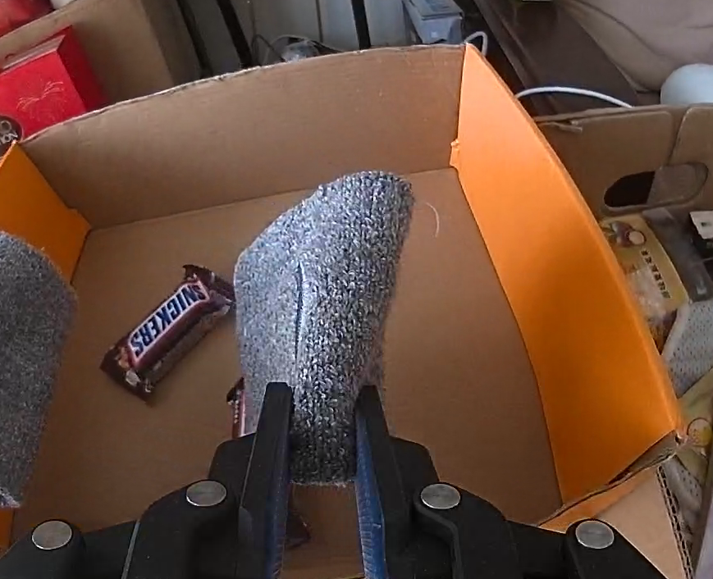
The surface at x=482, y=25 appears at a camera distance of 69 centimetres.
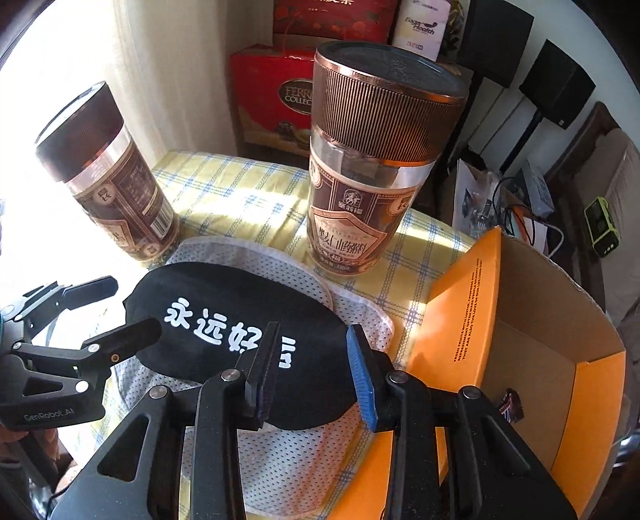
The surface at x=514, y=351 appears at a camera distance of 18 centimetres.
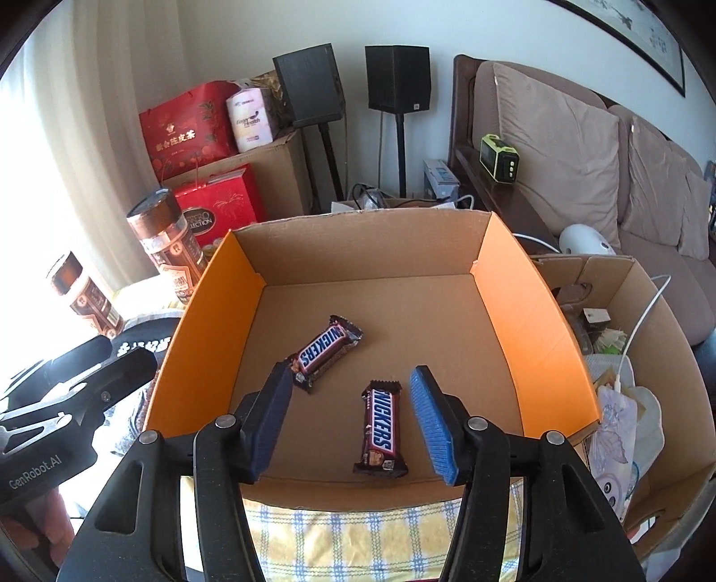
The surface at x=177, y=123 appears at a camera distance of 47 centimetres.
